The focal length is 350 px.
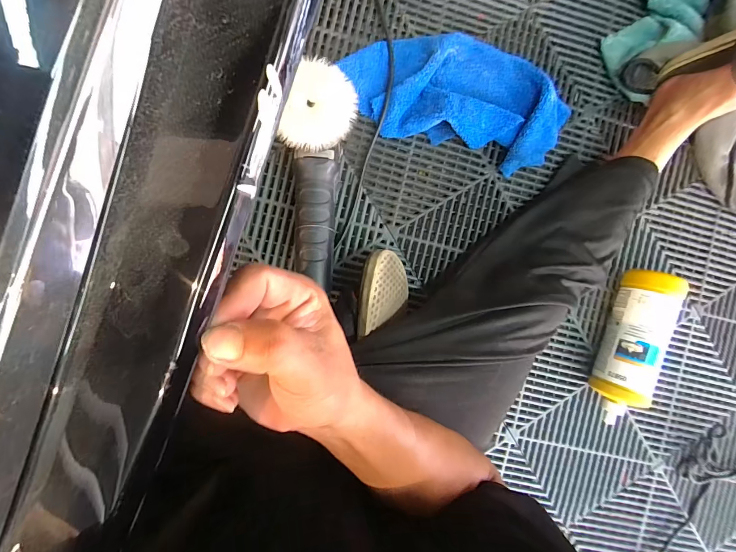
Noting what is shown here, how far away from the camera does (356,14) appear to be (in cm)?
55.8

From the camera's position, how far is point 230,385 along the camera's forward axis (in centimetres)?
18.3

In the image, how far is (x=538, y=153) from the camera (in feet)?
1.841

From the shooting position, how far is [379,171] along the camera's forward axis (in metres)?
0.573

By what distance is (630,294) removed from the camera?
0.548 metres

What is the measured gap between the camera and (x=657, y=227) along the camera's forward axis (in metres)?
0.603

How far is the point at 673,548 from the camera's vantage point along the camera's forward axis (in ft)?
2.036

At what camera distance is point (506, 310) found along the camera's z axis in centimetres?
45.8

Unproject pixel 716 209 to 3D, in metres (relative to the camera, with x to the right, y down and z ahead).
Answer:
(0.593, -0.113, 0.603)

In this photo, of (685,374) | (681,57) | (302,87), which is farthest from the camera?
(685,374)

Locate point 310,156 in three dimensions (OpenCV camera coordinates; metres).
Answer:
(-0.079, -0.165, 0.488)

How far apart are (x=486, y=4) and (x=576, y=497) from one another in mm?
839

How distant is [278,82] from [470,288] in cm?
41.4

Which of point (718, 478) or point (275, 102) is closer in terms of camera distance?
point (275, 102)

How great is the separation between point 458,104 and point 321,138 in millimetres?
235

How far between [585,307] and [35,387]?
67.9cm

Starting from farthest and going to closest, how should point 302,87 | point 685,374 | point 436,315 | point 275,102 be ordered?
1. point 685,374
2. point 436,315
3. point 302,87
4. point 275,102

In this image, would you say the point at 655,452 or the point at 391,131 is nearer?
the point at 391,131

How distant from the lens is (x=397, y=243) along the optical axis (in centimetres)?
57.5

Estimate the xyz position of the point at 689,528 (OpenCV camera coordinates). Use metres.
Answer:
(0.559, 0.439, 0.617)

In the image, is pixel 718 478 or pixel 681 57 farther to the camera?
pixel 718 478

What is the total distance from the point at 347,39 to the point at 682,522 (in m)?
0.987

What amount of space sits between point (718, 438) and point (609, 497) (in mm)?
205
